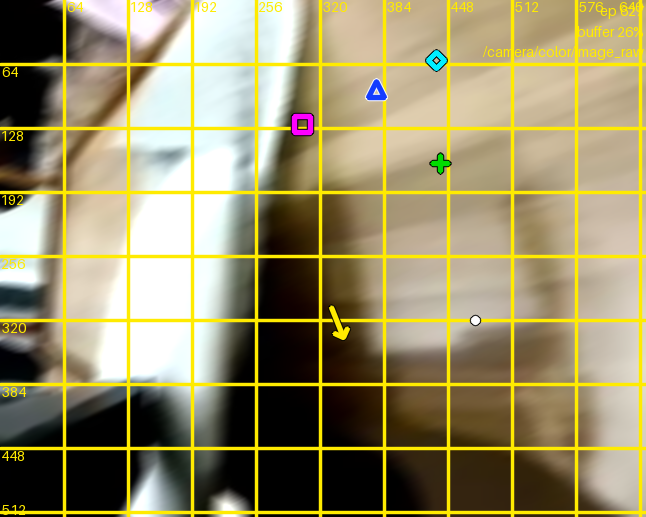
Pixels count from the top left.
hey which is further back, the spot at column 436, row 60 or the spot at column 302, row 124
I'd go with the spot at column 302, row 124.
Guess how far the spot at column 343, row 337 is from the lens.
Estimated at 0.111 metres.
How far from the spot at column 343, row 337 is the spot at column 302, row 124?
Looks like 0.079 metres.
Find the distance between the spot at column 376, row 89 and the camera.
The depth is 0.109 metres.
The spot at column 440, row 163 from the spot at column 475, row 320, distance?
Approximately 0.042 metres.
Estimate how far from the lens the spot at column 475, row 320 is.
It's 0.090 metres away.
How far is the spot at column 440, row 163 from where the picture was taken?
Somewhere near 0.097 metres.
